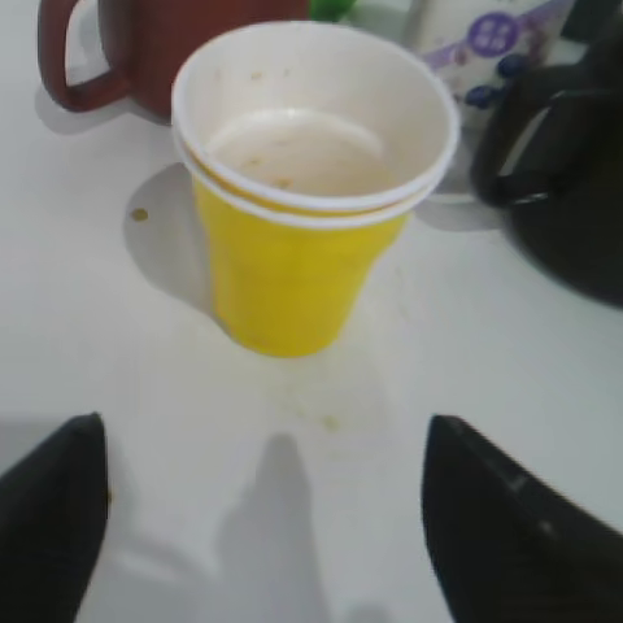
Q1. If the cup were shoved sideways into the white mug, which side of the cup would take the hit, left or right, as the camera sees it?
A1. right

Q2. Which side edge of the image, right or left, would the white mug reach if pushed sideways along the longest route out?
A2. left

